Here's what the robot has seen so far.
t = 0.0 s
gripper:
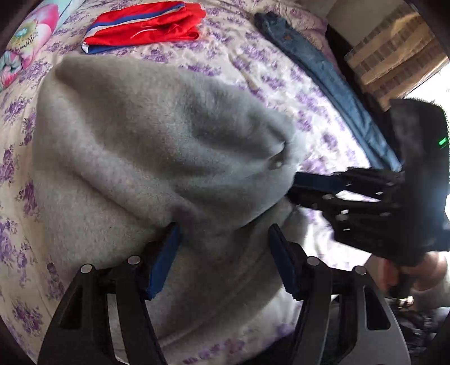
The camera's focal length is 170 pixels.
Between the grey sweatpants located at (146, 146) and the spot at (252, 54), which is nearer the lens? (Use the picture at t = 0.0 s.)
the grey sweatpants located at (146, 146)
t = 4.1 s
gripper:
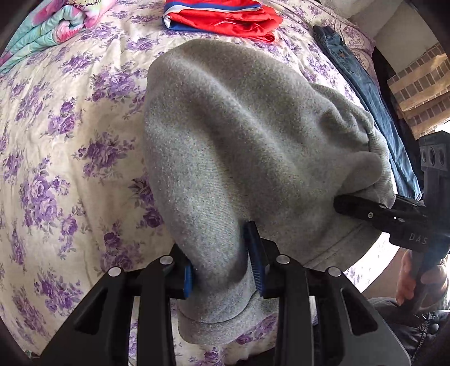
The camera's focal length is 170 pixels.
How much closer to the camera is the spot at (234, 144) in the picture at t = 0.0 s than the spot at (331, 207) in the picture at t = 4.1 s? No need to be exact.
2cm
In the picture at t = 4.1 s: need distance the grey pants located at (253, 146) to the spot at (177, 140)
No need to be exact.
4cm
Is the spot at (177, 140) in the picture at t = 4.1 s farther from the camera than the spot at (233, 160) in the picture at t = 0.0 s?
no
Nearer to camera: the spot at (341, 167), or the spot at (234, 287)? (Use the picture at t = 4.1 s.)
the spot at (234, 287)
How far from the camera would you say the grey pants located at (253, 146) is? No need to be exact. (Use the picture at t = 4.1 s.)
10cm
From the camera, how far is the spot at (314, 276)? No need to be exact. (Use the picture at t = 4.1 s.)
6cm
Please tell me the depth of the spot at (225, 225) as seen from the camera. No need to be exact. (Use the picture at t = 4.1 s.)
9cm
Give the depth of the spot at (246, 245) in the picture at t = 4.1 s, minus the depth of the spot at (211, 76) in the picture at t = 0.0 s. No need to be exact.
-12cm
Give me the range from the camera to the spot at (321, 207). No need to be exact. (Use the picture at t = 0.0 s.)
12cm
